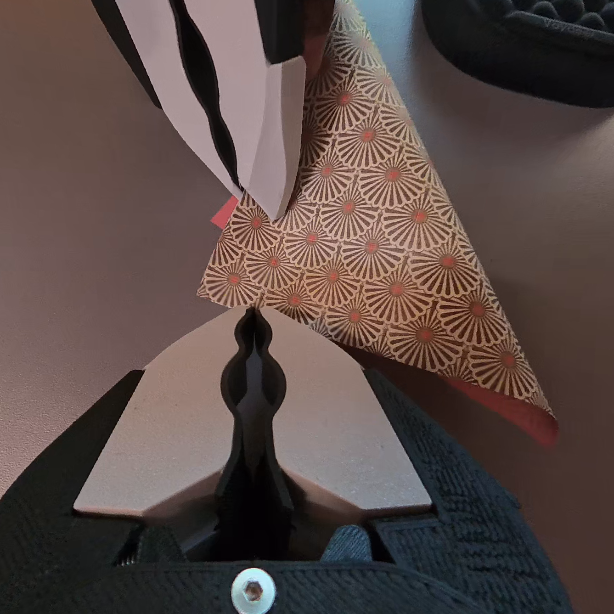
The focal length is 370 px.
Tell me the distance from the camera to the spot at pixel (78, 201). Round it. about 15 centimeters
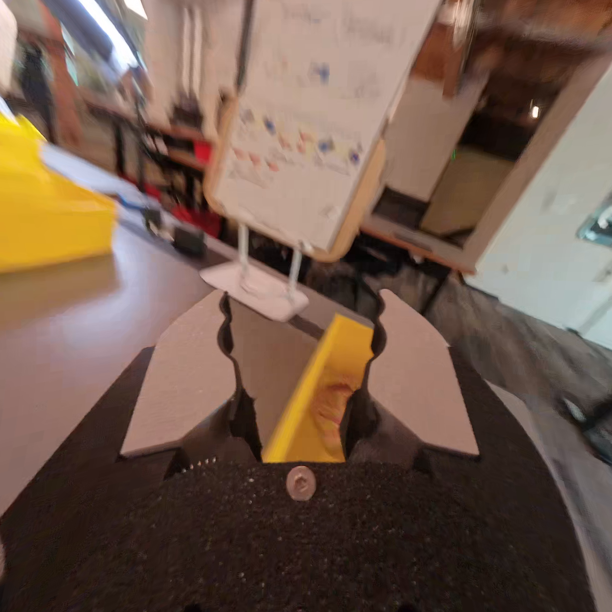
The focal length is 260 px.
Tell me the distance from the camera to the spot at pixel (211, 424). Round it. about 7 centimeters
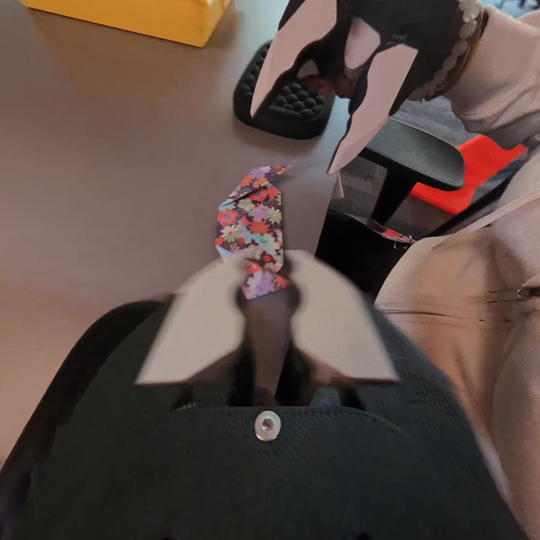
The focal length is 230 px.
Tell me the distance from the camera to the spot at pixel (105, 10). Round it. about 32 centimeters
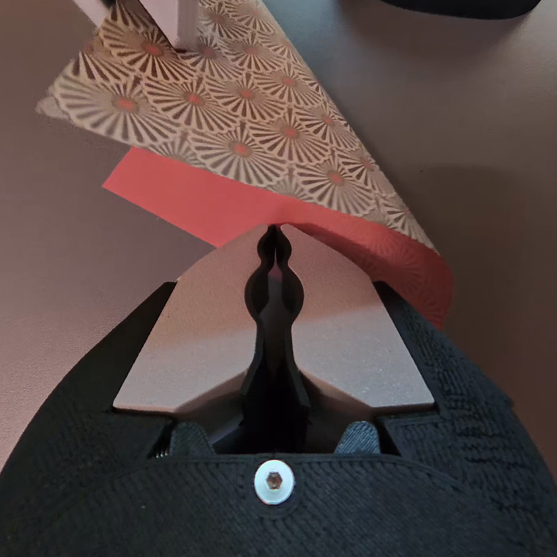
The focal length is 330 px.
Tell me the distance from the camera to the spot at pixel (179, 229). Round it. about 14 centimeters
